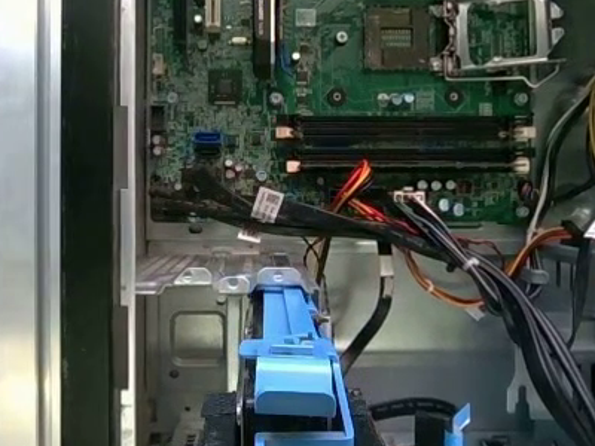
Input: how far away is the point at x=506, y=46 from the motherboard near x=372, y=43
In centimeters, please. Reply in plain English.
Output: I get 8.5 cm.
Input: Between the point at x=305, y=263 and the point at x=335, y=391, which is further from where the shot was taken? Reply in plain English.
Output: My answer is the point at x=305, y=263.
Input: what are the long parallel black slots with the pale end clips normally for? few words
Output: holding RAM modules
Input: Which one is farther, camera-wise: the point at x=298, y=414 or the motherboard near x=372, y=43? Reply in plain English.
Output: Looks like the motherboard near x=372, y=43.
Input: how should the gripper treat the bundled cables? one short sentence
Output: Move them gently and don't yank, so the wires and their plugs aren't damaged.
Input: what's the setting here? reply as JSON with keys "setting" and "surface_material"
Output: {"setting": "inside an open desktop computer case", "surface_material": "metal"}
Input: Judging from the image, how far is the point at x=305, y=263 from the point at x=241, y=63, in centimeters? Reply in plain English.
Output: About 13.5 cm.
